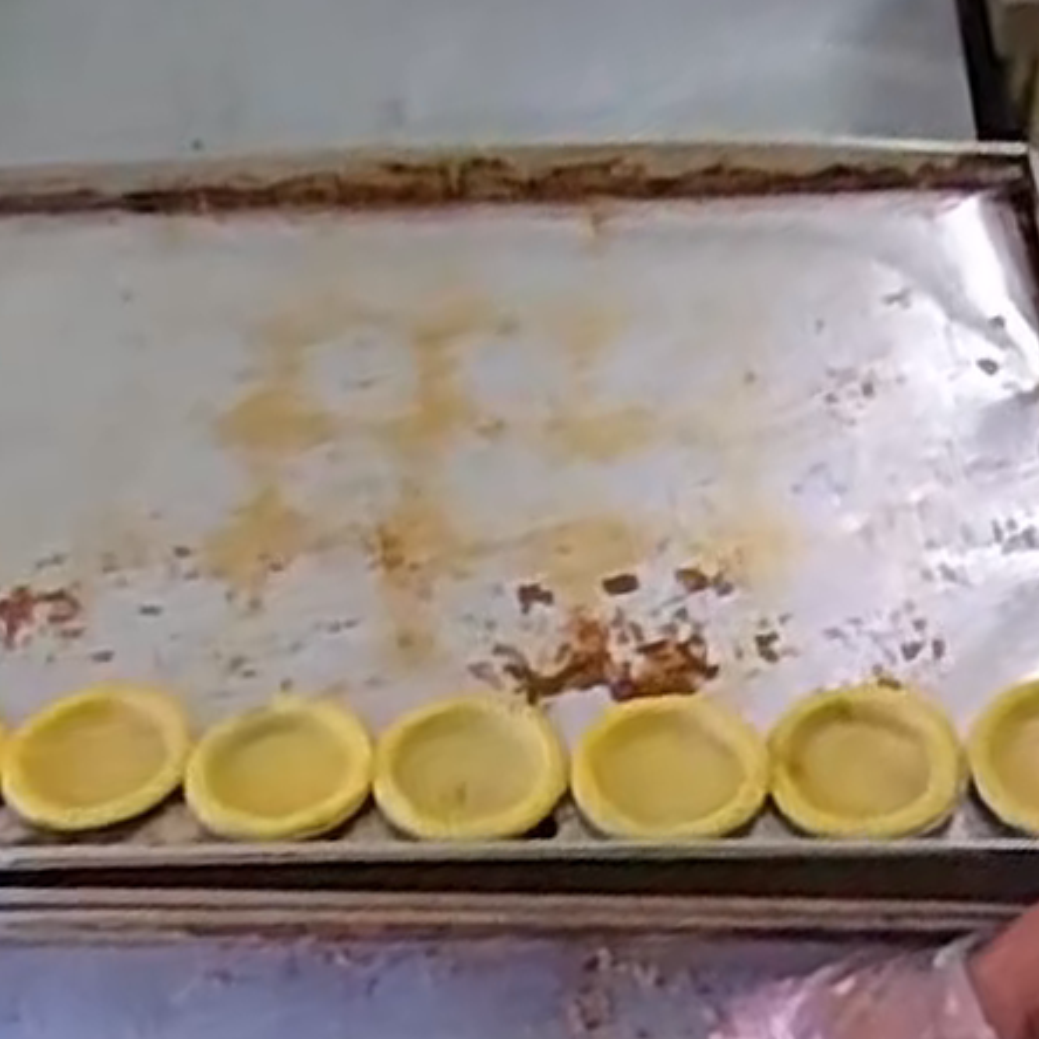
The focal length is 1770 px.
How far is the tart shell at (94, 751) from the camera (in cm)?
69.8
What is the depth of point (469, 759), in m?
0.673
